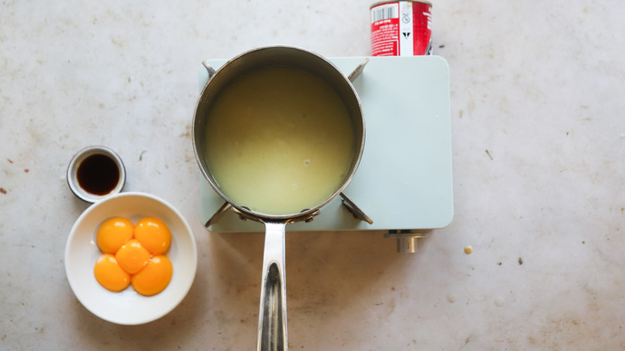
Relative to the camera, the portable gas stove sits at a depth of 67.4 centimeters.
The estimated distance from the portable gas stove at pixel <388, 155> to the small white bowl at pixel <129, 297> is 32.9 centimeters.
In the real scene, the dark liquid in small bowl at pixel <98, 175> and the bowl rim at pixel <110, 200> are separated by 5.8 centimeters, point to point.
